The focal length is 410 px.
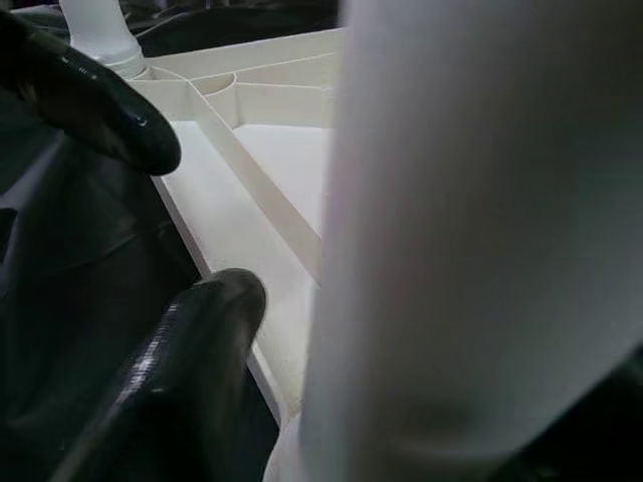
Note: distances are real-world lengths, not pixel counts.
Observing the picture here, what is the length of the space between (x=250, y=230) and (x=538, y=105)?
0.518 feet

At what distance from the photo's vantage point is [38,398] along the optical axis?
15.6cm

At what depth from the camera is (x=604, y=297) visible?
3.81 inches

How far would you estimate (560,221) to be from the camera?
8.1 centimetres

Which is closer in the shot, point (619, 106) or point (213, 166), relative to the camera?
point (619, 106)

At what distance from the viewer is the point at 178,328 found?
6.9 centimetres

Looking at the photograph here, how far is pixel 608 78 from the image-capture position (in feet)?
0.252

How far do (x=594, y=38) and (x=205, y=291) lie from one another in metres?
0.090

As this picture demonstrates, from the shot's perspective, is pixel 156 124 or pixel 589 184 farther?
pixel 156 124

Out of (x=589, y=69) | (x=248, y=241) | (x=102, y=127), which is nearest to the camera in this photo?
(x=589, y=69)

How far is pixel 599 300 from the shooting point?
0.097 meters

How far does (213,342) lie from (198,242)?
14.8 cm

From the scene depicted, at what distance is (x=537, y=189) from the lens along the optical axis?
80mm

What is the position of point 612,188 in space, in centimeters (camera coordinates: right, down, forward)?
(6.2, -1.0, 8.7)

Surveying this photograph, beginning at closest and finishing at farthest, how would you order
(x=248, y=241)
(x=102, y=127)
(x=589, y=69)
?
(x=589, y=69), (x=102, y=127), (x=248, y=241)

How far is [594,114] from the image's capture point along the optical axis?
7.6 centimetres

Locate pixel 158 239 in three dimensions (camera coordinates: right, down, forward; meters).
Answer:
(-0.092, 0.002, 0.229)

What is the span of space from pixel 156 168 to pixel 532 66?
11.4 centimetres

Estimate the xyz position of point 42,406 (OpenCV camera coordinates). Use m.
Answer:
(-0.106, 0.065, 0.154)

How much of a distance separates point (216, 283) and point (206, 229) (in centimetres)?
13.7

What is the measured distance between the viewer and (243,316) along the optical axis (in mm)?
82

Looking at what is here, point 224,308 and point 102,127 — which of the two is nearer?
point 224,308

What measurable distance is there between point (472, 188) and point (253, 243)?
136 millimetres
